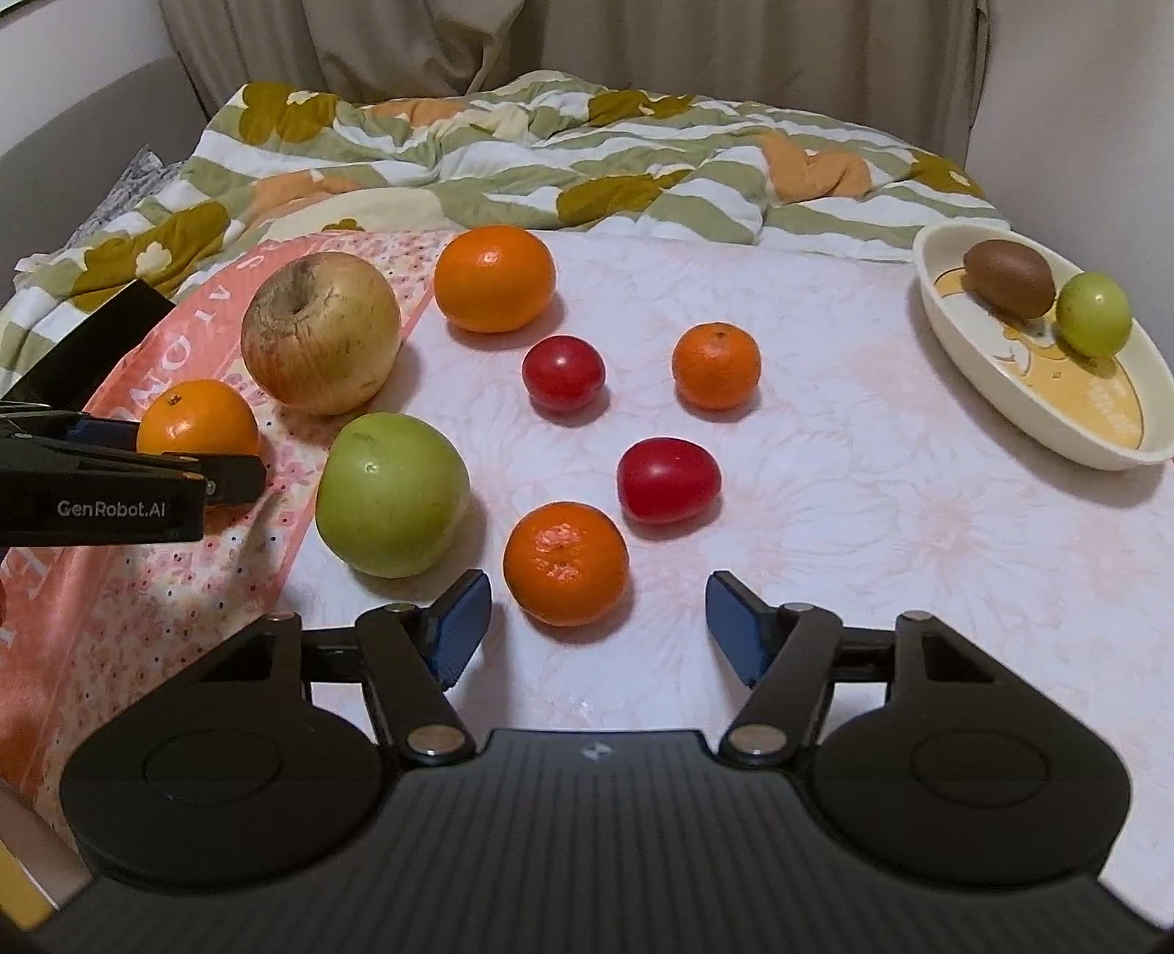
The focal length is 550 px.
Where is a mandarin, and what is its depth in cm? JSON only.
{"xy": [564, 561], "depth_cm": 14.9}
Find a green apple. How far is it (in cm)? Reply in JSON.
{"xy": [393, 488], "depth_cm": 15.1}
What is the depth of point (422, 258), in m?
0.305
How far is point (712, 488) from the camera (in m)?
0.177
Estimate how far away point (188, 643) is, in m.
0.157
